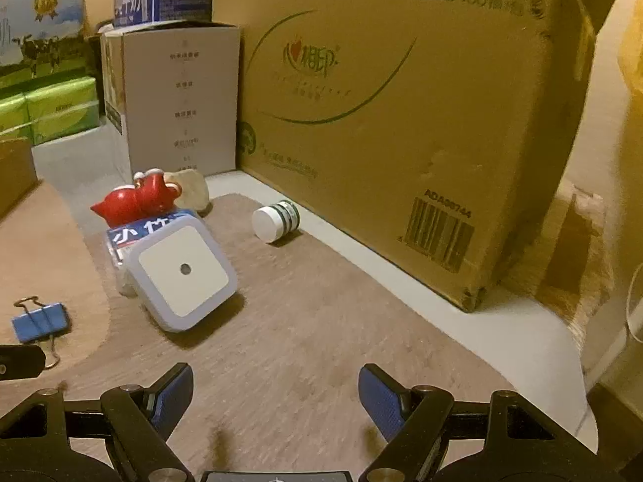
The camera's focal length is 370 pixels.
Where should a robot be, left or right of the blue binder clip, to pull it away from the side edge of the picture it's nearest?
right
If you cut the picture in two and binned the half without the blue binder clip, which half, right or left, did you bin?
right
